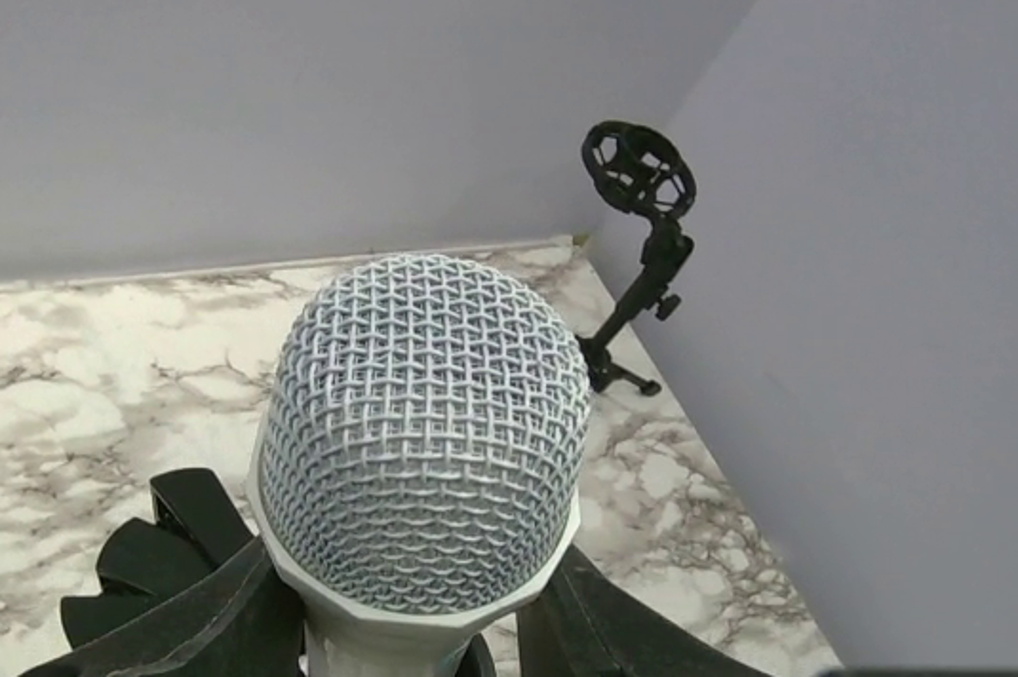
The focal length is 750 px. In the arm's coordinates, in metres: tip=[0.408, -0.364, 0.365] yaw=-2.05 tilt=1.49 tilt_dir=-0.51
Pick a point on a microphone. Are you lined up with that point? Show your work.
Microphone: at (413, 495)
Where the gripper would land if it went straight down: (422, 540)
Error right in the image ~ -0.019 m
Error up in the image ~ -0.022 m (measured in the arm's xy plane; from this camera angle, the point appears above the landing spot)
Image right, in the arm's axes = (cos(yaw), sin(yaw)) = (cos(-2.05), sin(-2.05)) = (-0.461, -0.887)
Image up, in the arm's axes = (-sin(yaw), cos(yaw)) = (0.887, -0.461)
Move = error right * image right + error up * image up = -0.019 * (-0.461, -0.887) + (-0.022) * (0.887, -0.461) = (-0.011, 0.027) m
New position = tip + move = (0.408, -0.364) + (-0.011, 0.027) = (0.397, -0.337) m
Length of the move = sqrt((-0.011)**2 + 0.027**2) = 0.029 m
Lined up (within 0.02 m)? 0.029 >= 0.02, so no
